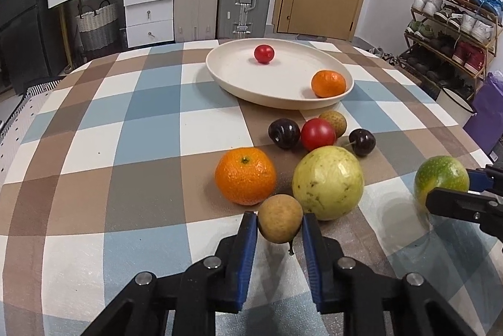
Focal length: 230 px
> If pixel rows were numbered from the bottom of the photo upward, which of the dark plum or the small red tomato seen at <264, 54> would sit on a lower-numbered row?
the dark plum
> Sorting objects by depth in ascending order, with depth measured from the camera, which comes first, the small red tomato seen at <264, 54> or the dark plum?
the dark plum
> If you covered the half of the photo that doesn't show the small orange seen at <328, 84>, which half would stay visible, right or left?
right
